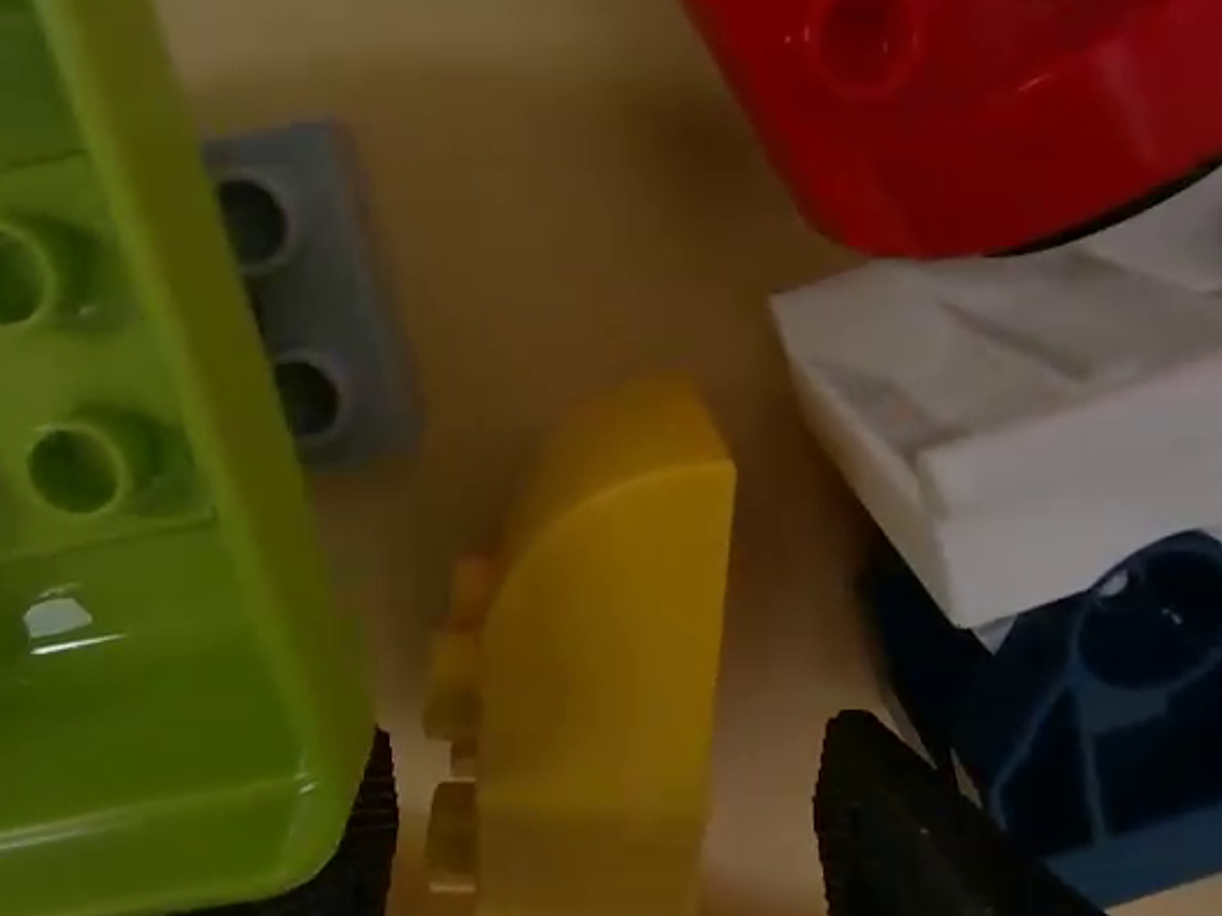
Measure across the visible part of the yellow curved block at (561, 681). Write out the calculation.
Actual span ≈ 2.7 cm
Edge pixels: (427, 670), (716, 695)
Span in pixels = √((716 - 427)² + (695 - 670)²) = 290 px
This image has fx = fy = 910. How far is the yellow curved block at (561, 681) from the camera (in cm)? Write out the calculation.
Depth = focal length · actual span / span in pixels = 910 · 2.7 / 290 = 8.5 cm
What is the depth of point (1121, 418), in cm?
6.4
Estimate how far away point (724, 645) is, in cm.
10.8
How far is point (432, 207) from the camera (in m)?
0.09
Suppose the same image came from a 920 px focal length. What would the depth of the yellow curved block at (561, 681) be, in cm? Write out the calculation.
Depth = focal length · actual span / span in pixels = 920 · 2.7 / 290 = 8.6 cm
